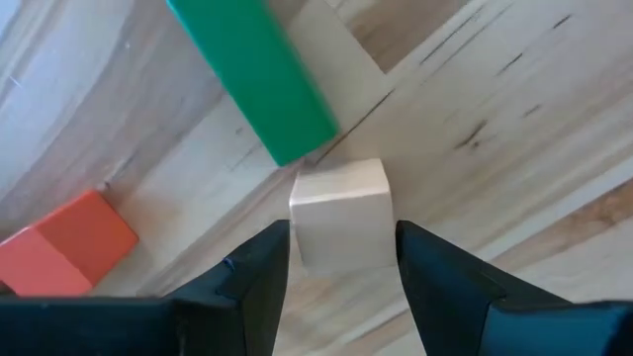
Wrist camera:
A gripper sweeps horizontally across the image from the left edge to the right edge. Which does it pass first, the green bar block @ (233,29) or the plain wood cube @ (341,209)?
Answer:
the green bar block
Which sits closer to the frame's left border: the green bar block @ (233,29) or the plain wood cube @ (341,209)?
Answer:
the green bar block
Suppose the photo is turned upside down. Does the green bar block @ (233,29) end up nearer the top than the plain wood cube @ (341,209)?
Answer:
no
